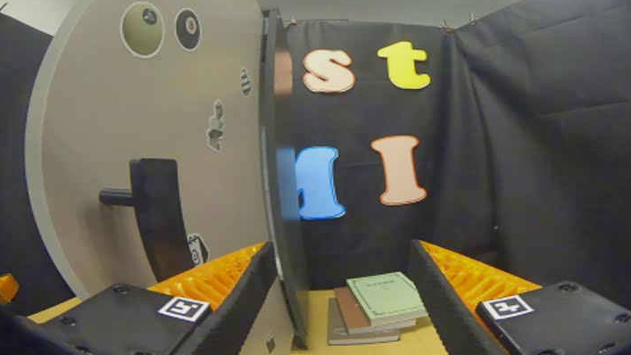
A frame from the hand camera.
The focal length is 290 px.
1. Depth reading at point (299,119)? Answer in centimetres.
94.1 centimetres
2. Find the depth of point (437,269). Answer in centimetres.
11.4 centimetres
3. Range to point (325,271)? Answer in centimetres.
102.2 centimetres
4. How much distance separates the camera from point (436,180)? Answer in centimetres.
97.9 centimetres
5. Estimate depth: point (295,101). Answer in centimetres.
93.7 centimetres
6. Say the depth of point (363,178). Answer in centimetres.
96.9 centimetres
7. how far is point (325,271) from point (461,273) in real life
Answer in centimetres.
97.5 centimetres
